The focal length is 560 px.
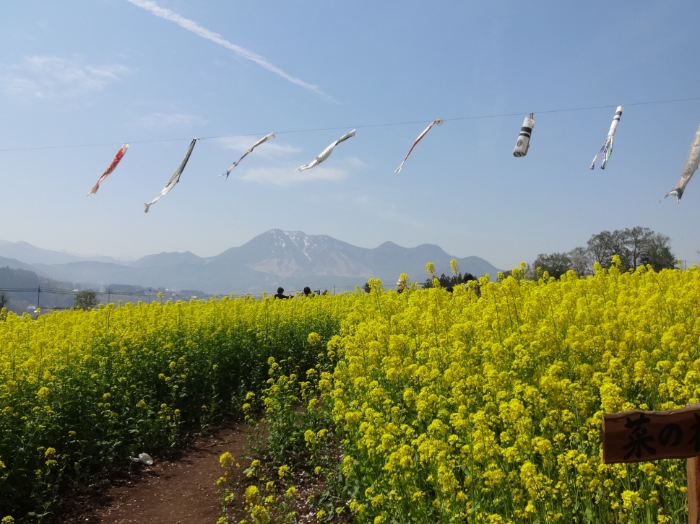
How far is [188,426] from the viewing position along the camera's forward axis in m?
9.05

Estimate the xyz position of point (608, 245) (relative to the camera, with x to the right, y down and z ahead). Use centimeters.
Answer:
(2699, -171, 5781)

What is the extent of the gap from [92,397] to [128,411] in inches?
25.2

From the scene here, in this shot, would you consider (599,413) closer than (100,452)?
Yes

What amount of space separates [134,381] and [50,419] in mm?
2146

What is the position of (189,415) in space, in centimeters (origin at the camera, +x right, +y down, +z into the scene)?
(-259, 250, 921)

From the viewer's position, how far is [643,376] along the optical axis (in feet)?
14.9

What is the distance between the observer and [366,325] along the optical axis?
752cm

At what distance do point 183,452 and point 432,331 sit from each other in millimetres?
4038

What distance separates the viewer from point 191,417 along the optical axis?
9.18 m

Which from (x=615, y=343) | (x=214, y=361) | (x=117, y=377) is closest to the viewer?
(x=615, y=343)

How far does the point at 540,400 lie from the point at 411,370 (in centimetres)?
175

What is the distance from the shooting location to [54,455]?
253 inches

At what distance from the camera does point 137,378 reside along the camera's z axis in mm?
9031

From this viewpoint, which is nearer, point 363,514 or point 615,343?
point 363,514

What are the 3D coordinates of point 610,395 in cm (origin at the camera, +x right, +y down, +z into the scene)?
(176, 91, 374)

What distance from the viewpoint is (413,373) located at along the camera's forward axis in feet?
18.7

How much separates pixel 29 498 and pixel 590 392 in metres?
5.68

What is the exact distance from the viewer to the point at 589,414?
459 centimetres

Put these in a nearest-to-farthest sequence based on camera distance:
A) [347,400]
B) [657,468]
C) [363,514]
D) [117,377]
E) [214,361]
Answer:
[657,468] < [363,514] < [347,400] < [117,377] < [214,361]

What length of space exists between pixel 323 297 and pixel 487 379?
44.1ft

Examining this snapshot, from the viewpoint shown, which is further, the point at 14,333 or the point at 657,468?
the point at 14,333

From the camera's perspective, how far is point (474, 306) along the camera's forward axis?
8.05 m
